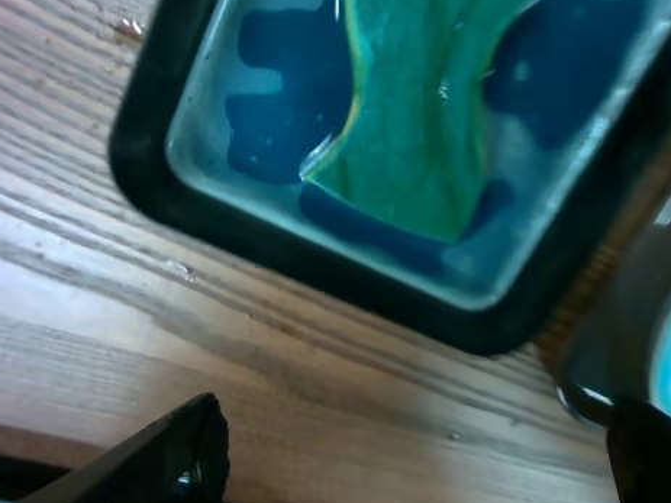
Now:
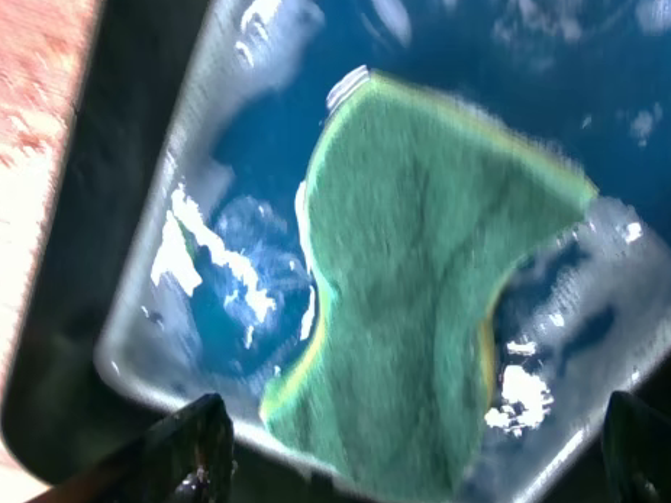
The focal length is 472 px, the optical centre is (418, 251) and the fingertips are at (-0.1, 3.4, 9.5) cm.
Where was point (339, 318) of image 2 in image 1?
[374, 75]
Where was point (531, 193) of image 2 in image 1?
out of view
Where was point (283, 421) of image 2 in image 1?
[328, 170]
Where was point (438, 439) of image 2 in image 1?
[450, 180]
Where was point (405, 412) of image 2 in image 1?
[427, 146]
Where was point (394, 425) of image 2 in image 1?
[419, 160]
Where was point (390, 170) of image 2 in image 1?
out of view
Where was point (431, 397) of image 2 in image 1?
[444, 145]
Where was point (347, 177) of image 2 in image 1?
out of view
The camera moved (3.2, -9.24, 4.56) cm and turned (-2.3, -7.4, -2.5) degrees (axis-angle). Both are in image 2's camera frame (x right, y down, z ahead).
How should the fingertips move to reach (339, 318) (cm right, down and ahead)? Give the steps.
Match in image 1: (374, 75)
Lens distortion: small
Without the rotation = (374, 75) rotated by (2.3, 7.4, 2.5) degrees = (443, 53)
Parallax in y = 53 - 318 = -265 px
Pixels from centre = 53 - 251 = -198 px
Depth = (focal length · move down - pixels from centre · move ahead) / parallax = (472 · (-9.24) - (-198) · 4.56) / (-265) = (-4361.28 - (-902.88)) / (-265) = -3458.4 / (-265) = 13.1 cm
Right of the camera = (x - centre x) · depth / focal length = (339 - 418) · 13.1 / 472 = -2.2 cm
Down from the camera = (y - centre y) · depth / focal length = (318 - 251) · 13.1 / 472 = 1.9 cm
From the fingertips = (right, down, depth) - fingertips = (-2.2, 1.9, 13.1) - (-0.1, 3.4, 9.5) = (-2.1, -1.5, 3.6) cm
Between the fingers? no
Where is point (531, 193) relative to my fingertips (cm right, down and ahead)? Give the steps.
Match in image 1: out of view, so can't triangulate
Depth ≈ 11.4 cm
Right of the camera = (x - centre x) · depth / focal length = (531 - 418) · 11.4 / 472 = 2.7 cm
Down from the camera = (y - centre y) · depth / focal length = (193 - 251) · 11.4 / 472 = -1.4 cm
From the fingertips = (right, down, depth) - fingertips = (2.7, -1.4, 11.4) - (-0.1, 3.4, 9.5) = (2.8, -4.8, 1.9) cm
Between the fingers? no
